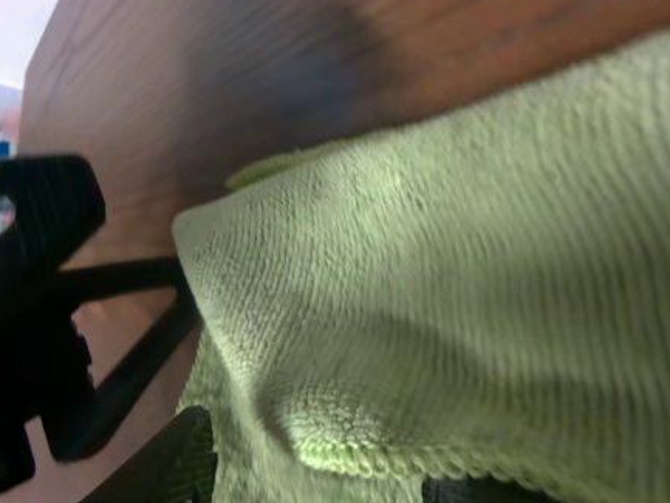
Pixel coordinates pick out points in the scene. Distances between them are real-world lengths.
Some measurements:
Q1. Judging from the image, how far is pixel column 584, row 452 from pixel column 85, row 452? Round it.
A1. 14 centimeters

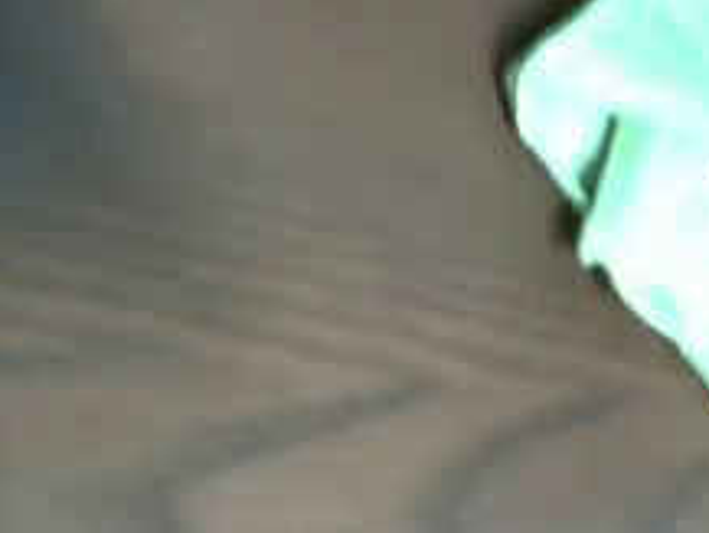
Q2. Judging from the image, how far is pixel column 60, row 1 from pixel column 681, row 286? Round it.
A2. 24 centimeters

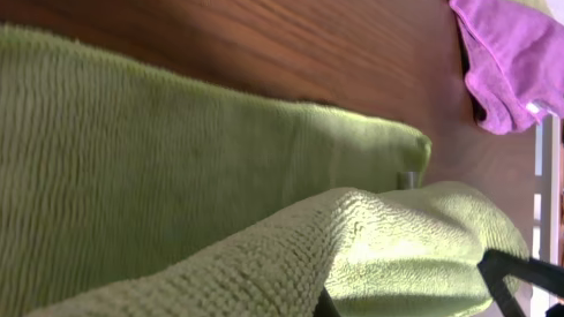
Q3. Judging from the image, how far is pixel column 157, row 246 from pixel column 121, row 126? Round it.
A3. 5 centimeters

